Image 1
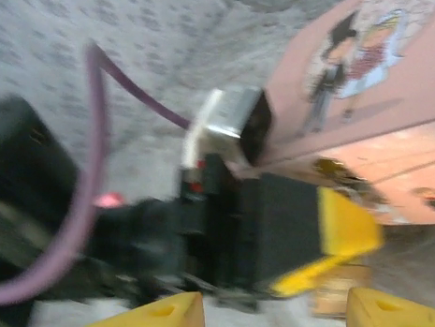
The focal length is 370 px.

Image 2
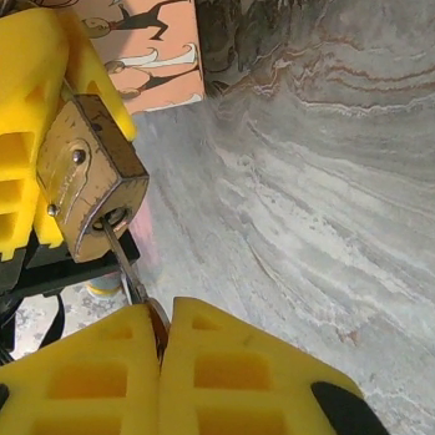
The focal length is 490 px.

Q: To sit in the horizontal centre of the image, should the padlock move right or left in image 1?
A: Left
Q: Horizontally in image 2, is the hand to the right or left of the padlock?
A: Right
